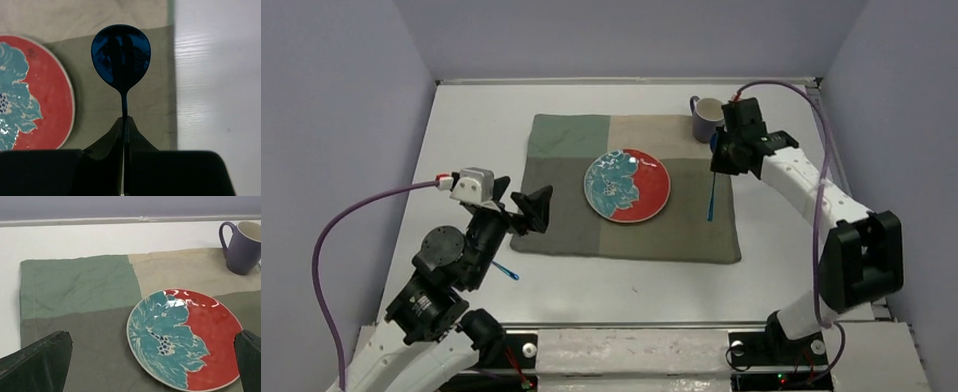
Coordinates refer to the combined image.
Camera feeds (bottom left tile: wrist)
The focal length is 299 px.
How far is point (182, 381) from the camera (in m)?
0.459
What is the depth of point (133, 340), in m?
0.487
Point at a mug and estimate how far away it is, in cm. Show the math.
Pixel: (248, 246)
Edges: (245, 221), (245, 274)
Size in the image = 274 - 221 = 53 px
Real size ≈ 11.8 cm
Distance = focal length × real size / size in the image = 299 × 11.8 / 53 = 66.6 cm
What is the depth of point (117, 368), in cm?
45.9
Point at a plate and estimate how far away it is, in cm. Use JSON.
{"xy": [184, 338], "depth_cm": 52.6}
